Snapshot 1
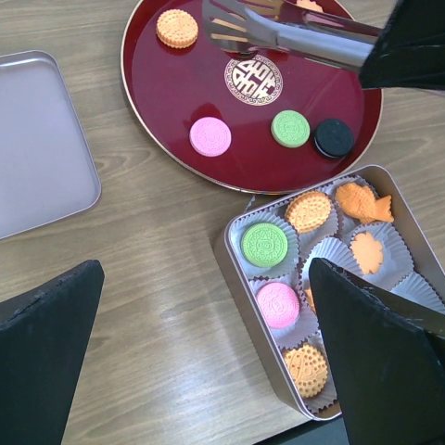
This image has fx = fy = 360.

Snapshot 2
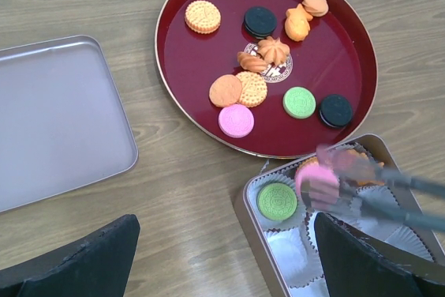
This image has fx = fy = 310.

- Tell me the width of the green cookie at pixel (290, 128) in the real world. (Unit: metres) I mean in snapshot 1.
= 0.045
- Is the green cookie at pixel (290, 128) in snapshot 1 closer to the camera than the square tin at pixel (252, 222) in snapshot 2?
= no
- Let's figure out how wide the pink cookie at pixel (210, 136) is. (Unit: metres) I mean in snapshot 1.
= 0.045
